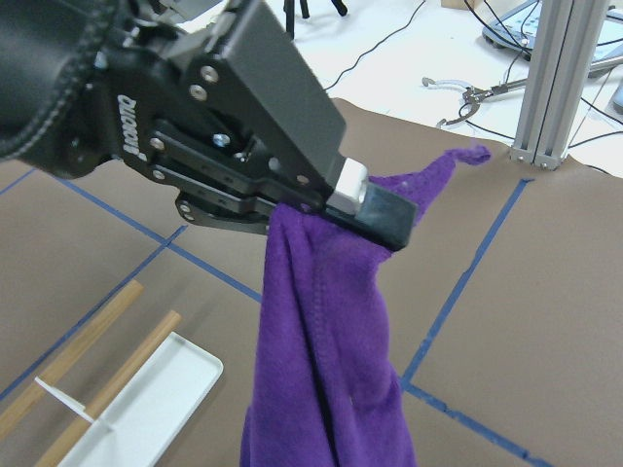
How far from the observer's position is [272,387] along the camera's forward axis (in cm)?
16.7

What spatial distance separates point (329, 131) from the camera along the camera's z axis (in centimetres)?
17.2

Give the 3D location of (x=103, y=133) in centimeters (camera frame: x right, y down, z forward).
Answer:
(-8.3, -3.9, 18.0)

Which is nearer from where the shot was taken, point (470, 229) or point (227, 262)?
point (470, 229)

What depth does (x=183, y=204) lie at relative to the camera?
0.702 ft

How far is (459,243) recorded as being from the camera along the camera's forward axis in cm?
57.8

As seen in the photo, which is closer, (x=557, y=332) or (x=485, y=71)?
(x=557, y=332)

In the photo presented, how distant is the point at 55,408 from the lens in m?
0.530

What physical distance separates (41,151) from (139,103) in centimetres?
3.9

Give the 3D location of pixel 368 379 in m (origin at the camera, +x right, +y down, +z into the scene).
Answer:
(0.021, 0.056, 0.170)

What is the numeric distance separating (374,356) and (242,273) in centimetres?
45.9

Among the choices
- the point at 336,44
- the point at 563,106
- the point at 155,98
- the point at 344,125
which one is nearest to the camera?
the point at 155,98

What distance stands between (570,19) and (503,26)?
0.636 metres

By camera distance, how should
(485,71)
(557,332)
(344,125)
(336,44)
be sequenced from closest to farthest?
1. (344,125)
2. (557,332)
3. (485,71)
4. (336,44)

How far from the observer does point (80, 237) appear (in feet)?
2.370

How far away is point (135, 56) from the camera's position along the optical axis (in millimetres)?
152

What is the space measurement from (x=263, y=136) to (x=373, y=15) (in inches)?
49.48

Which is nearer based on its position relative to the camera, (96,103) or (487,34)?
(96,103)

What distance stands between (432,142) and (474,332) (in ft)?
1.088

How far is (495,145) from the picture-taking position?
676 mm

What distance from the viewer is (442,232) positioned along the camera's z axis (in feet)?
1.950

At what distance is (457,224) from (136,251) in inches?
18.34

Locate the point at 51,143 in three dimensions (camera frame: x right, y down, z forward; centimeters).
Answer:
(-9.5, -3.2, 16.3)
